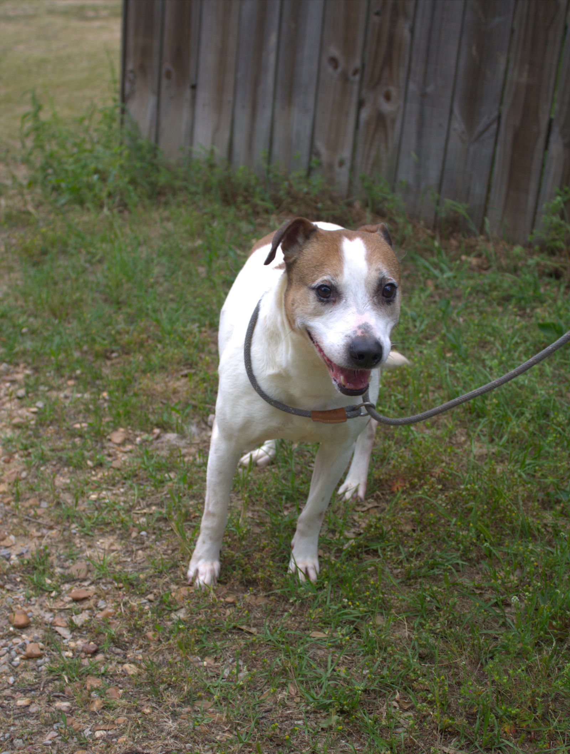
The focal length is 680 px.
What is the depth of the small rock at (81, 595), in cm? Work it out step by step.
Opposite edges: (68, 596), (94, 593)
Real span ≈ 10.8 cm
Span in pixels = sqrt((94 - 68)^2 + (596 - 593)^2) = 26 px
Depth = focal length * real span / span in pixels = 680 * 10.8 / 26 = 282.5 cm
